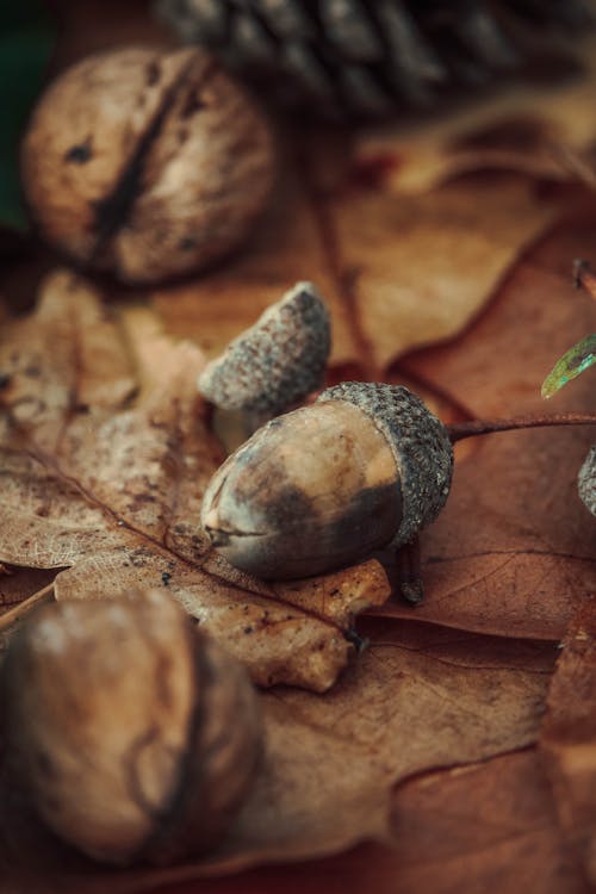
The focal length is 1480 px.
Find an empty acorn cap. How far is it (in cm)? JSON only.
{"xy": [273, 357], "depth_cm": 16.2}
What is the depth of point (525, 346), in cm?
17.6
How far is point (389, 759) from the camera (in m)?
0.138
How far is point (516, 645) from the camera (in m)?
0.148
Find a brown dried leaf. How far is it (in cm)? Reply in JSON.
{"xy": [367, 259], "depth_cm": 19.1}
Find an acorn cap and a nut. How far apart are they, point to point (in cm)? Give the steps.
Acorn cap: at (407, 447), depth ~ 14.7 cm
Nut: at (146, 162), depth ~ 18.3 cm
Difference across the image ~ 4.6 cm
Depth difference = 18.3 - 14.7 = 3.6 cm
Straight-line distance = sqrt(difference across the image**2 + depth difference**2) = sqrt(4.6**2 + 3.6**2) = 5.8 cm
